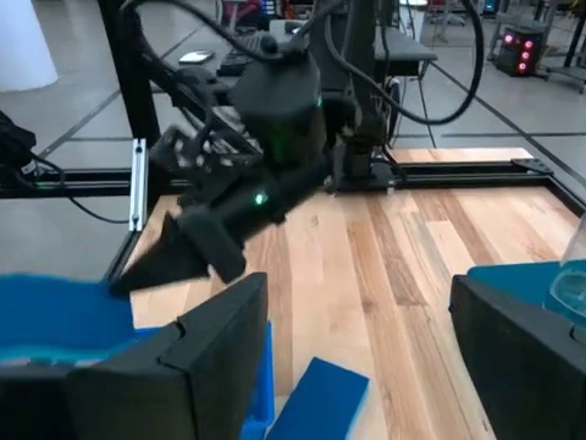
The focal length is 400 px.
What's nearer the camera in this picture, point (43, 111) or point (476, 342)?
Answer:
point (476, 342)
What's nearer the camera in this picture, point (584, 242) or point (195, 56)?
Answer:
point (584, 242)
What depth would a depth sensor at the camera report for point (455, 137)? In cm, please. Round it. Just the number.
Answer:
308
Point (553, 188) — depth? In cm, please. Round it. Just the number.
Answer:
71
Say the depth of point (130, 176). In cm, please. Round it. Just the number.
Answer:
77
